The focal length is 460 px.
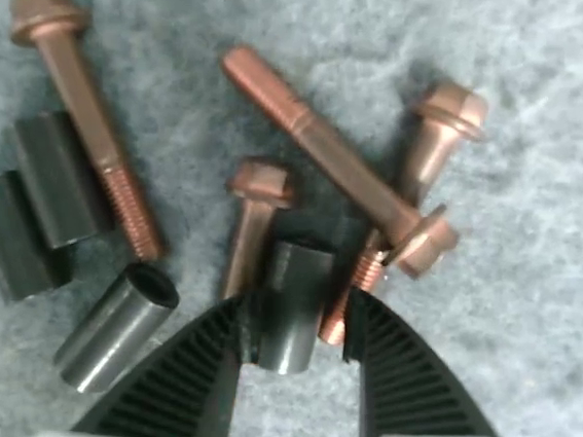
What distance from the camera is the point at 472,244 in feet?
0.409

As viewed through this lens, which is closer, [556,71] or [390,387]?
[390,387]

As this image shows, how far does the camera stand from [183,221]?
0.433 ft

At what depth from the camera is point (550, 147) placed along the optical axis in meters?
0.120

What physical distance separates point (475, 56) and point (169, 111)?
0.083 metres

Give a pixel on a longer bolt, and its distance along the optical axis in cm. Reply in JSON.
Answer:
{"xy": [325, 150], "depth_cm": 11.6}

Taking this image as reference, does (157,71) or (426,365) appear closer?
(426,365)

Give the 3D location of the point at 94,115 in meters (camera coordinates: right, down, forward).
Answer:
(-0.052, -0.027, 0.123)

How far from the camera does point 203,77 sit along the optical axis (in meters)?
0.127

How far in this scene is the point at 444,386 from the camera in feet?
0.293

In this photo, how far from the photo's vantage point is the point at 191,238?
0.132 meters

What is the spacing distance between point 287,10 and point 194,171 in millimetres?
50

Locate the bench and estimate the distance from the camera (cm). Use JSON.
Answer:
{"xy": [531, 226], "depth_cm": 12.3}

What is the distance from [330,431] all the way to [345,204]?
0.066 m

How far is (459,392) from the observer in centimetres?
8.8

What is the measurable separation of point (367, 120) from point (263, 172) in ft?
0.104

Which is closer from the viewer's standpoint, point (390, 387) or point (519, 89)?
point (390, 387)

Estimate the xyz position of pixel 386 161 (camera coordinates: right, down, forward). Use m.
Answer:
(0.025, -0.015, 0.125)

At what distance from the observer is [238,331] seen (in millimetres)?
111

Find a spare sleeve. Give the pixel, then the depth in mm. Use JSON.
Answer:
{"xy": [119, 326], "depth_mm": 123}
